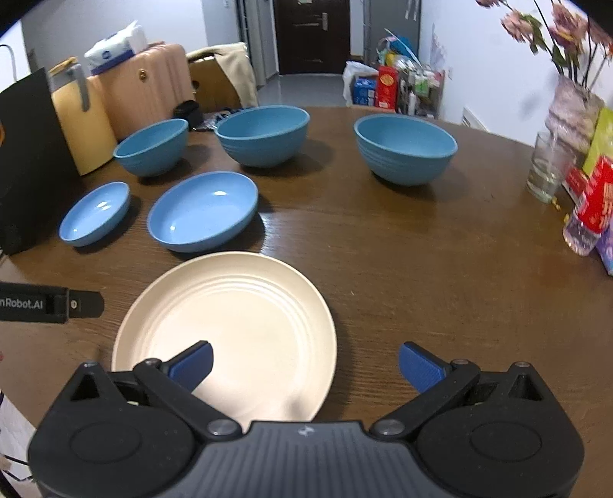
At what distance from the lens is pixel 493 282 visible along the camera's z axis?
274mm

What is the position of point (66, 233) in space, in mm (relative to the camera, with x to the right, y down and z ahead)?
(-405, -71, 345)

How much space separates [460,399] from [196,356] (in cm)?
10.1

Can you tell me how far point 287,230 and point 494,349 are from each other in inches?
10.37

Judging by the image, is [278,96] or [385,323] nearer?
[385,323]

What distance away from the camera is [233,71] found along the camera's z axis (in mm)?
674

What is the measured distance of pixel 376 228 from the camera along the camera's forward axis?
33.2 centimetres

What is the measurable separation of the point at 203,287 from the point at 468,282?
0.280 metres

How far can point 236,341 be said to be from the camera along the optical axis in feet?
0.791

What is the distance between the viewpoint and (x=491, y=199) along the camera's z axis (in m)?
0.370

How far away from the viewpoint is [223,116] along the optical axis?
1.915ft

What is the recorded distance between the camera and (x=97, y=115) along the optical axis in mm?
464

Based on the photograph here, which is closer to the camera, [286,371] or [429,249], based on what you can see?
[286,371]

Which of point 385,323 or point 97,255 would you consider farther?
point 97,255

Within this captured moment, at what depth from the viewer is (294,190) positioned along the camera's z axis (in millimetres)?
389

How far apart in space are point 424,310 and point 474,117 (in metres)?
1.353

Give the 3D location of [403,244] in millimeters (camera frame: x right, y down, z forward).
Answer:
(109, -36, 314)
